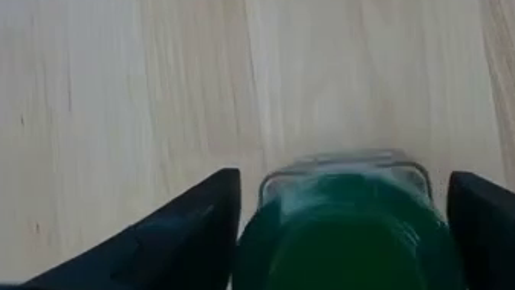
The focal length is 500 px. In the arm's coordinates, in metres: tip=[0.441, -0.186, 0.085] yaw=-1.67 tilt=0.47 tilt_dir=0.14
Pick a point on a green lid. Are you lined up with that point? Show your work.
Green lid: pixel (347, 275)
Where the gripper would land: (343, 196)
Offset right in the picture ~ 0.001 m
Offset up in the picture ~ -0.011 m
Picture right, in the arm's axes = (cos(yaw), sin(yaw)) = (cos(-1.67), sin(-1.67)) = (-0.099, -0.995)
Picture up, in the arm's axes = (-sin(yaw), cos(yaw)) = (0.995, -0.099)
Move = offset right * picture right + offset up * picture up = 0.001 * (-0.099, -0.995) + (-0.011) * (0.995, -0.099) = (-0.011, 0.000) m
New position = tip + move = (0.441, -0.186) + (-0.011, 0.000) = (0.430, -0.186) m
Length of the move = sqrt((-0.011)**2 + 0.000**2) = 0.011 m
Lined up (within 0.02 m)? 0.011 < 0.02, so yes
